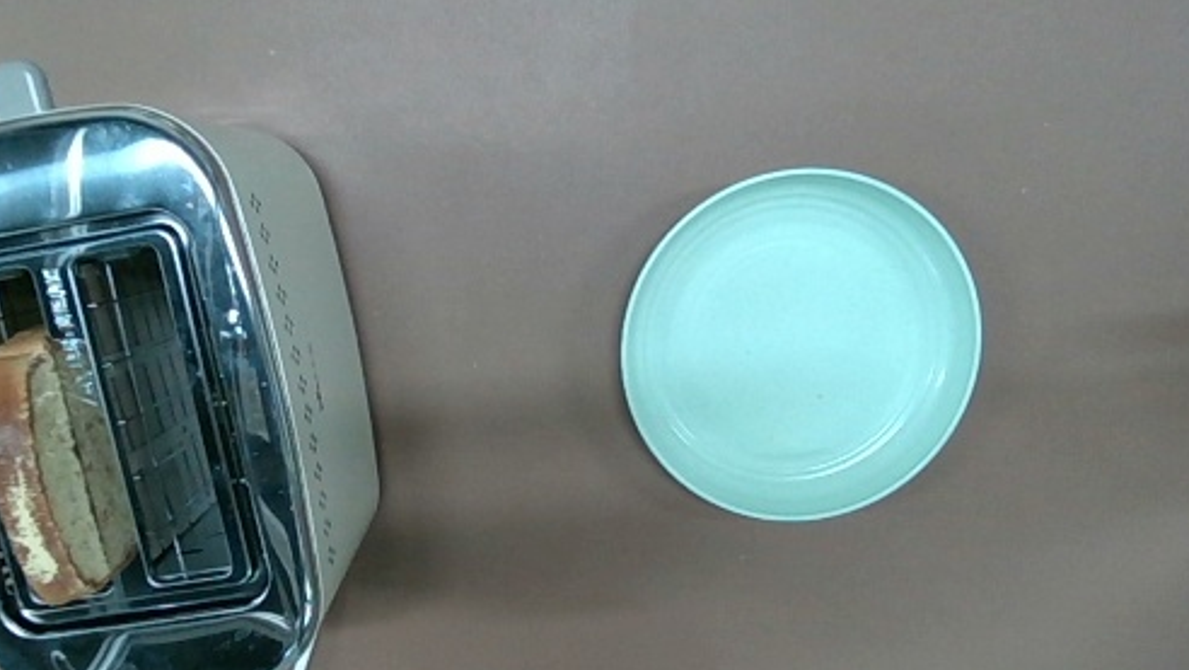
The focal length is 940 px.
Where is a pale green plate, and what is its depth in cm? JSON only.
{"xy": [803, 325], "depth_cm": 53.3}
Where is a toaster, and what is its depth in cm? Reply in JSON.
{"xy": [163, 245], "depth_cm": 36.0}
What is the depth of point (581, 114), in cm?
51.9
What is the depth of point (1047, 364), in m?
0.538
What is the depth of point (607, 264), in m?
0.535
